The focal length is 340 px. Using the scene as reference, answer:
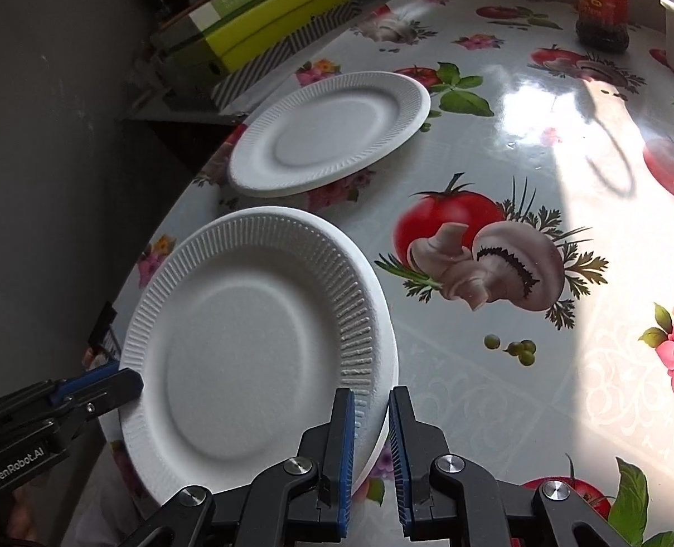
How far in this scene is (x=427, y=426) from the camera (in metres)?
0.09

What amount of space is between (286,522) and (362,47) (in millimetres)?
433

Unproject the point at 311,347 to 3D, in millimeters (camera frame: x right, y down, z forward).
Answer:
(-12, 33, 152)

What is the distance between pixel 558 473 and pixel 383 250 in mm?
149

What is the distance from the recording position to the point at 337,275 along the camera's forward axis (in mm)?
155

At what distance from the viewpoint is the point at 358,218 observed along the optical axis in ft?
0.71

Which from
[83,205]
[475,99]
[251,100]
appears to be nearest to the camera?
[475,99]

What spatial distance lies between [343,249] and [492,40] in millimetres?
331

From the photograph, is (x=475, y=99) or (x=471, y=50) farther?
(x=471, y=50)

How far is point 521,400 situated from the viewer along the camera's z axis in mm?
127

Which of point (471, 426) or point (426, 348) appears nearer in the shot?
point (471, 426)

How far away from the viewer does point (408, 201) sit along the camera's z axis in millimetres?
207

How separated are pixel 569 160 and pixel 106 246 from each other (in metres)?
1.13

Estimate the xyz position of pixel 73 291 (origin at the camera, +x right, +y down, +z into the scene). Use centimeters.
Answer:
(-82.1, 2.9, 83.5)

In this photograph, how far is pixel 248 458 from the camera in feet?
0.46

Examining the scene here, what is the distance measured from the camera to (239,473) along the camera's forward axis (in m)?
0.14

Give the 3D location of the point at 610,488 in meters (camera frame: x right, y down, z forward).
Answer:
(0.116, 0.089, 0.089)

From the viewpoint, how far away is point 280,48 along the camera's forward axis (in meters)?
0.43

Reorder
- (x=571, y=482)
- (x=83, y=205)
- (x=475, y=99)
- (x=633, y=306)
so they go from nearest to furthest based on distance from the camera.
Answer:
(x=571, y=482) < (x=633, y=306) < (x=475, y=99) < (x=83, y=205)

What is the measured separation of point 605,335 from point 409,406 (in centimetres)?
10.7

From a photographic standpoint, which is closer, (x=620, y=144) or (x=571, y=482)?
(x=571, y=482)

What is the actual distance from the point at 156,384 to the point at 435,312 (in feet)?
0.54

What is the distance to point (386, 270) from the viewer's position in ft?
0.62
